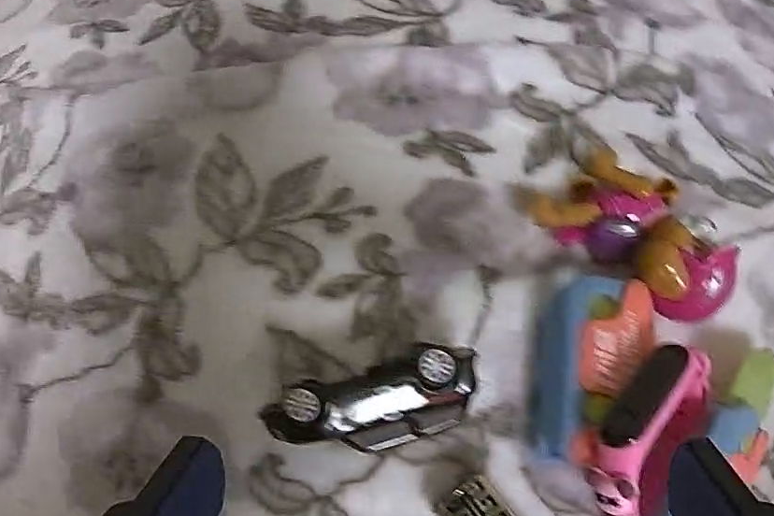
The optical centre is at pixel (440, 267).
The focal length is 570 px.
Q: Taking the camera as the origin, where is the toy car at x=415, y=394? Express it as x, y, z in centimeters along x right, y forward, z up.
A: -0.8, 17.6, -3.4
